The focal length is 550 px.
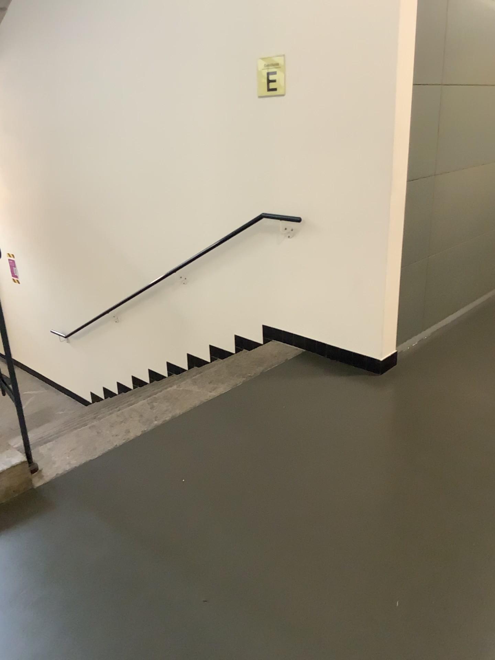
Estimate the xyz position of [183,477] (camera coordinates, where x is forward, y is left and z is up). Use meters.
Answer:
(2.41, 0.28, -0.68)

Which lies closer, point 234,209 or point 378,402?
point 378,402

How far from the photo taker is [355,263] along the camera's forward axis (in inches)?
127

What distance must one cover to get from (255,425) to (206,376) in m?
0.70

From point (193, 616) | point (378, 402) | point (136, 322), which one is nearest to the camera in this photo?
point (193, 616)

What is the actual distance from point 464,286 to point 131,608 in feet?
10.4

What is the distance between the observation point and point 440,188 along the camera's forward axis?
354cm

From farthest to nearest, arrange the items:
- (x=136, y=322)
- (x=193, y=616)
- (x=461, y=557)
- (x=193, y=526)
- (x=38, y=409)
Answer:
1. (x=136, y=322)
2. (x=38, y=409)
3. (x=193, y=526)
4. (x=461, y=557)
5. (x=193, y=616)

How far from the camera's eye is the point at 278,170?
3416 mm

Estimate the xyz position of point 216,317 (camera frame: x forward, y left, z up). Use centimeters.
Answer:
(427, 23, 4)

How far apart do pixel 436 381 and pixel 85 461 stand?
1.96 meters

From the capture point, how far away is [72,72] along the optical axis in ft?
15.2

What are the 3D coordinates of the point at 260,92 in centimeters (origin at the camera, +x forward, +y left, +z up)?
(333, -9, 140)

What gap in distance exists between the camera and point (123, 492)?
2316mm

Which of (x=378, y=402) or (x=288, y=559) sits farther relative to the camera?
(x=378, y=402)

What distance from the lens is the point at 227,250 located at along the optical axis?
3984 millimetres

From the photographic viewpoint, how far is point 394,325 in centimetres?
330

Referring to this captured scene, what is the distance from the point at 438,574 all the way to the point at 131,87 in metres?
3.85

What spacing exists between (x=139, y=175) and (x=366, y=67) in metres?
2.18

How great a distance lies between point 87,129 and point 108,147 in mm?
319

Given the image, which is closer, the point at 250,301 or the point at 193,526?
the point at 193,526

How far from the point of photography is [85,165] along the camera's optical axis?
4.88 meters

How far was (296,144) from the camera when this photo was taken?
326 cm
